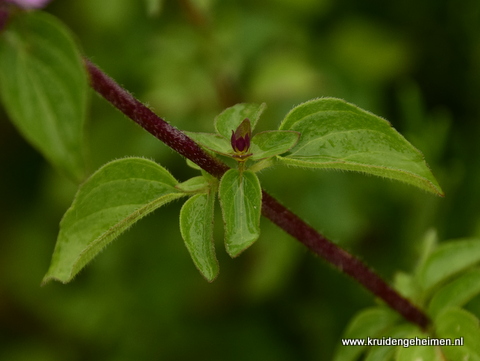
- longest dimension the green leaf at x=354, y=144
Use cm. Leave out the unit.
= 2.4
